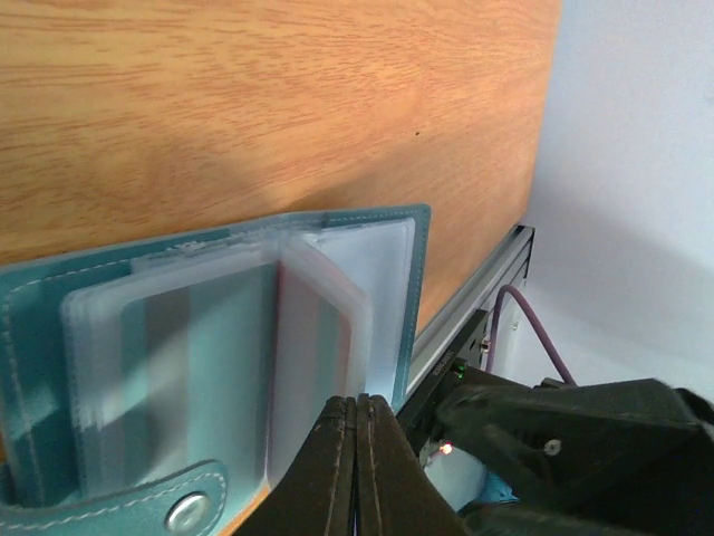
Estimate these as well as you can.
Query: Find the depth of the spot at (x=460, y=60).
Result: 24.2 cm
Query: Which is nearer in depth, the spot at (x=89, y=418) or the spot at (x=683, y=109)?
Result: The spot at (x=89, y=418)
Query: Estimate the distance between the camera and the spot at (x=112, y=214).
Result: 9.7 cm
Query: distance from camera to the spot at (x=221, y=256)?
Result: 11.8 cm
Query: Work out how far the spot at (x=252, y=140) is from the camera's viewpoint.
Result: 12.8 cm
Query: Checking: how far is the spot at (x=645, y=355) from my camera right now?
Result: 55.0 cm
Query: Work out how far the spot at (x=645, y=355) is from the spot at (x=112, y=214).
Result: 63.3 cm
